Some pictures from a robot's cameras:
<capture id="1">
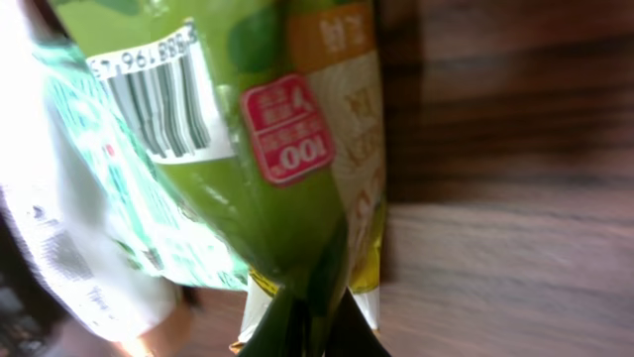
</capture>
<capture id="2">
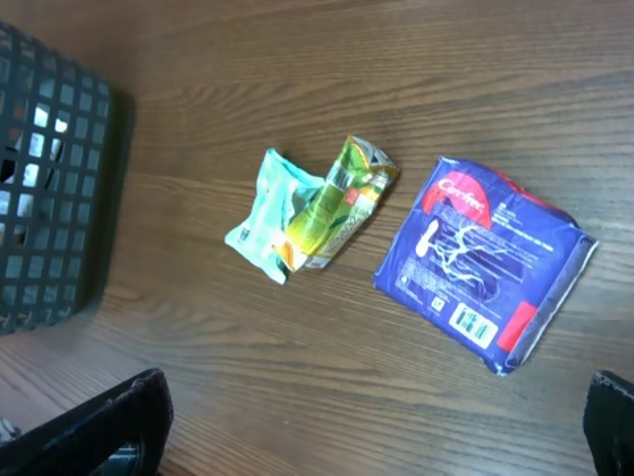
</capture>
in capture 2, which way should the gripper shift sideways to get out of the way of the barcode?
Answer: left
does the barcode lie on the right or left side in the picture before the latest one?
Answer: left
